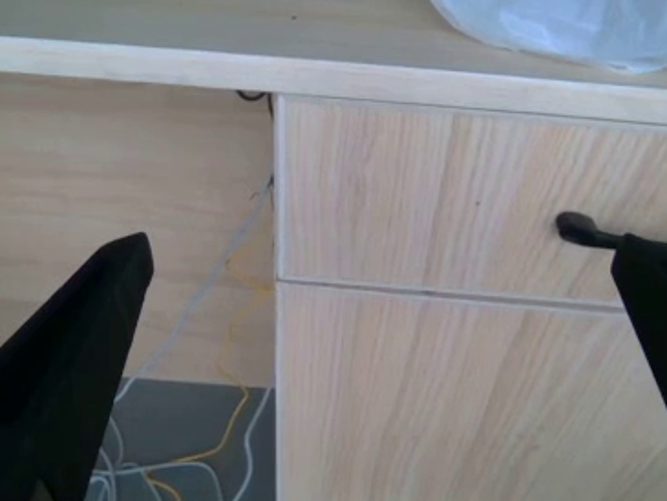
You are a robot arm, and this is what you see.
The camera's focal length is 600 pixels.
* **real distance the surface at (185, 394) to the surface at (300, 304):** 92.5 cm
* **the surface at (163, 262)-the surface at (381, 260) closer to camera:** the surface at (381, 260)
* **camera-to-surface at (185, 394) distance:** 121.6 cm
